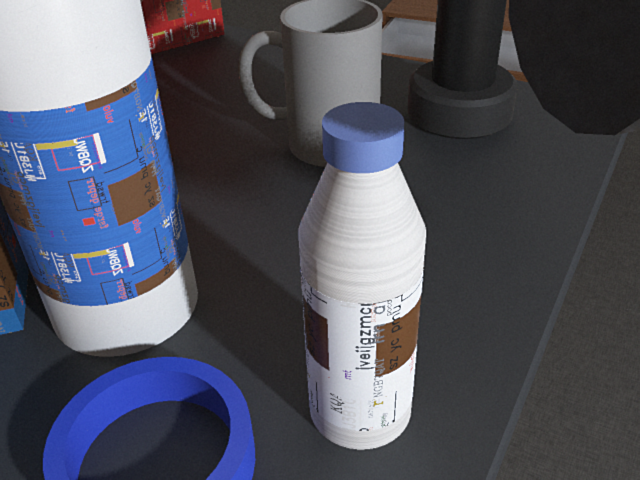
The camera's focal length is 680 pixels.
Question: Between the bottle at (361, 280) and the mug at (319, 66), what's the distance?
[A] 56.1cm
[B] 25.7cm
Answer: [B]

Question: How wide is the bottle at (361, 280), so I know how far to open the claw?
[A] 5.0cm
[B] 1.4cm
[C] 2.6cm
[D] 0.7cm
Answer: [A]

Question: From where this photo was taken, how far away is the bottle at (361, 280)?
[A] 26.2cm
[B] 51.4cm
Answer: [A]

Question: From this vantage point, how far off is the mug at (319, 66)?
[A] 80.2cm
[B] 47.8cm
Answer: [B]

